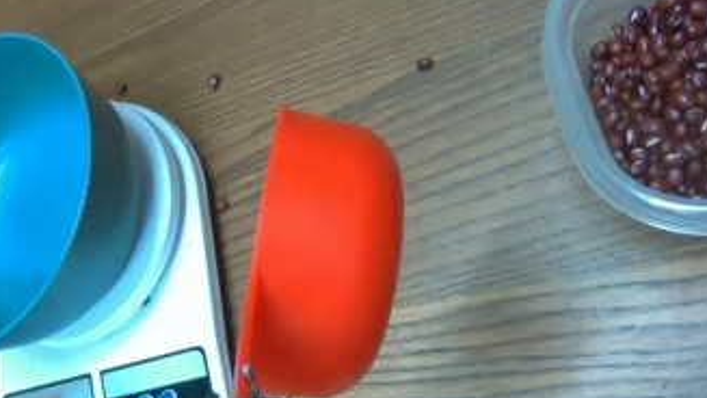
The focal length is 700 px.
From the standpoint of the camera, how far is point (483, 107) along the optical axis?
1.148ft

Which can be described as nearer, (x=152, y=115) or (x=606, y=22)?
(x=606, y=22)

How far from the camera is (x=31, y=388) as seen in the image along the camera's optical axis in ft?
1.245

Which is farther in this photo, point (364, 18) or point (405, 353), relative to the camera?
point (364, 18)

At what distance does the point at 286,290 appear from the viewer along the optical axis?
124 millimetres

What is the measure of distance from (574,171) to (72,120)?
0.266 m

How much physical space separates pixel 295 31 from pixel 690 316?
0.802 ft

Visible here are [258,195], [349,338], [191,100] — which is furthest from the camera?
[191,100]

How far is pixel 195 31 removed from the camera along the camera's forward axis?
432 millimetres

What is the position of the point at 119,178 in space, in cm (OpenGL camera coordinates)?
(-11.1, 1.0, -32.4)

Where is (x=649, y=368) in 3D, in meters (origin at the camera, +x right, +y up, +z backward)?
(0.116, -0.067, -0.295)

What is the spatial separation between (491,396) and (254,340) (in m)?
0.213

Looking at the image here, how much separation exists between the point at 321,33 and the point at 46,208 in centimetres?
18.6

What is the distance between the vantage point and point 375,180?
0.135 meters

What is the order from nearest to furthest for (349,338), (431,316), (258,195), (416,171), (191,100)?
(349,338) → (431,316) → (416,171) → (258,195) → (191,100)

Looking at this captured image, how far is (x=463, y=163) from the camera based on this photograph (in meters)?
0.346

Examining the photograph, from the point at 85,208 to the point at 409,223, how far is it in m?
0.153

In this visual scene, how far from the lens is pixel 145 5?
1.494 feet

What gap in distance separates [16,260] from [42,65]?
0.375 feet

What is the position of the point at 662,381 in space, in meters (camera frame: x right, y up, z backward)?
(0.120, -0.071, -0.293)

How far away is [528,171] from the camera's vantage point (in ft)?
1.094

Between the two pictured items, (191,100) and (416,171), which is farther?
(191,100)

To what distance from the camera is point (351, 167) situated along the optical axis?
0.134 m
